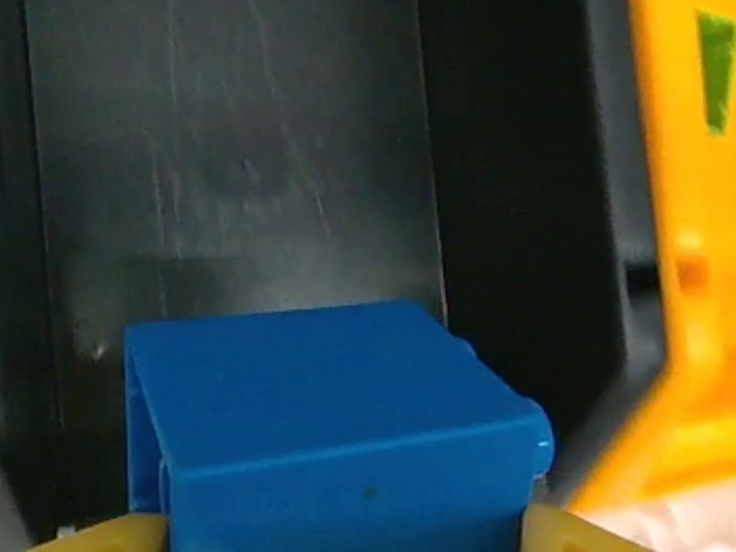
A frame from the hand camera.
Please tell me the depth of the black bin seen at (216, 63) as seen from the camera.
201 mm from the camera.

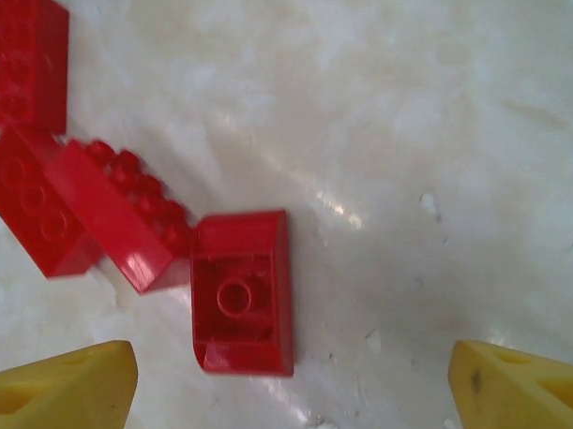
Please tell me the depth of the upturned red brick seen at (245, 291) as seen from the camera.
133 mm from the camera.

